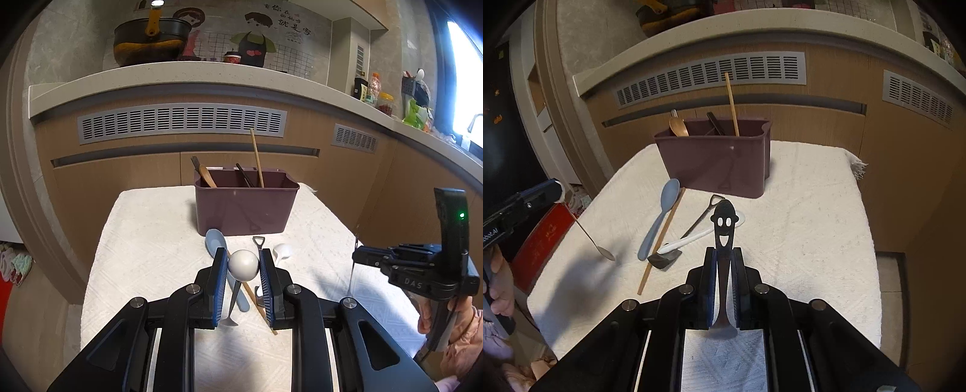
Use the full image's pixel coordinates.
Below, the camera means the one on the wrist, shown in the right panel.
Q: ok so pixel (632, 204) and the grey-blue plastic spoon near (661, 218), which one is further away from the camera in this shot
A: Pixel (632, 204)
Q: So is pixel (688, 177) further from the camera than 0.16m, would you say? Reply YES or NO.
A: YES
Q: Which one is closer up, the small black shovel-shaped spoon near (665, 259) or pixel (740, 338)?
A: Pixel (740, 338)
